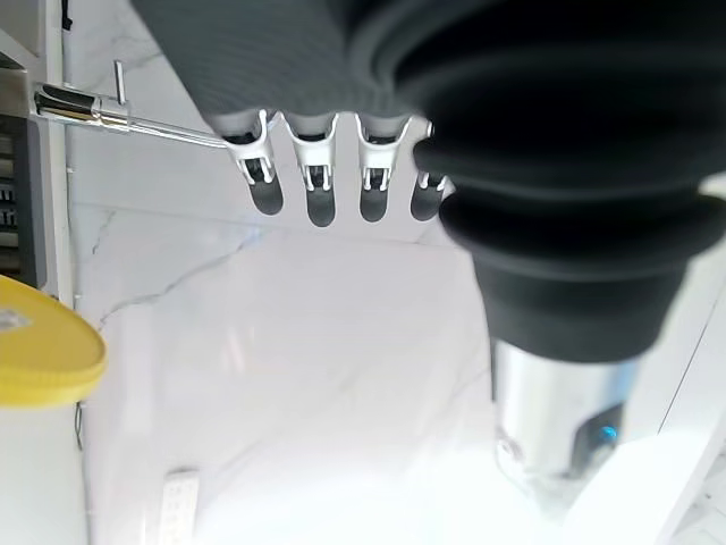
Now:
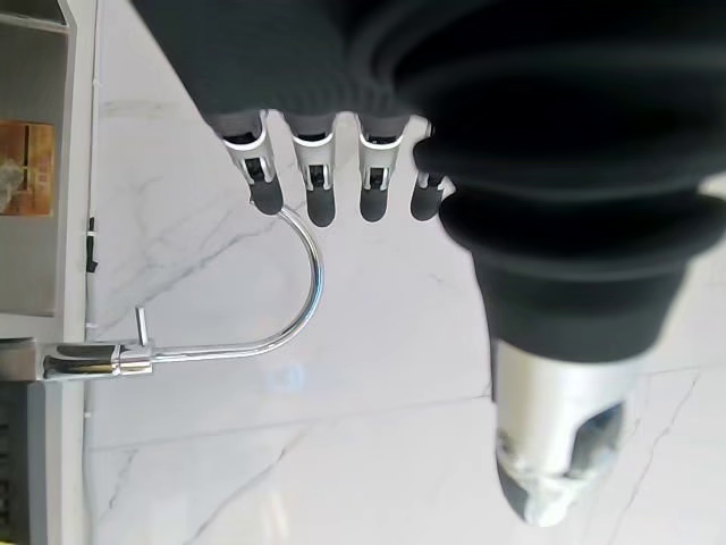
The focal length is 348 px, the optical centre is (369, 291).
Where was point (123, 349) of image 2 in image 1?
[102, 103]
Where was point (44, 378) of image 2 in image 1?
[37, 113]
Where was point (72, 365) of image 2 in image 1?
[57, 105]
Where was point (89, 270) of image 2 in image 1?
[65, 27]
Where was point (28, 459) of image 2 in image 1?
[27, 176]
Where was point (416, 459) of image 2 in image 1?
[354, 278]
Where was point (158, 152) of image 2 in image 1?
out of view
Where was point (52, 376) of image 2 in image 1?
[43, 113]
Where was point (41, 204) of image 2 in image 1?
out of view
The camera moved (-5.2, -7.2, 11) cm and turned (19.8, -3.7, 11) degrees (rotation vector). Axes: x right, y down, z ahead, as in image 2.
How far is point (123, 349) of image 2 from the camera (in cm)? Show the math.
Same point in image 1: (102, 103)
Lens distortion: small
Without the rotation = (102, 103) rotated by (-19.8, 3.7, -11) degrees = (141, 286)
Shift in y = 286 - 349 = -63 px
Pixels from centre = 286 - 291 = -5 px
Depth = (focal length * move down - pixels from centre * move ahead) / shift = (348 * (-7.2) - (-5) * 11) / (-63) = (-2505.6 - (-55)) / (-63) = -2450.6 / (-63) = 38.9 cm
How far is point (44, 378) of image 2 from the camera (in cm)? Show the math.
Same point in image 1: (37, 113)
Lens distortion: small
Without the rotation = (37, 113) rotated by (-19.8, 3.7, -11) degrees = (86, 305)
Shift in y = 305 - 378 = -73 px
Pixels from centre = 305 - 291 = 14 px
Depth = (focal length * move down - pixels from centre * move ahead) / shift = (348 * (-7.2) - 14 * 11) / (-73) = (-2505.6 - 154) / (-73) = -2659.6 / (-73) = 36.4 cm
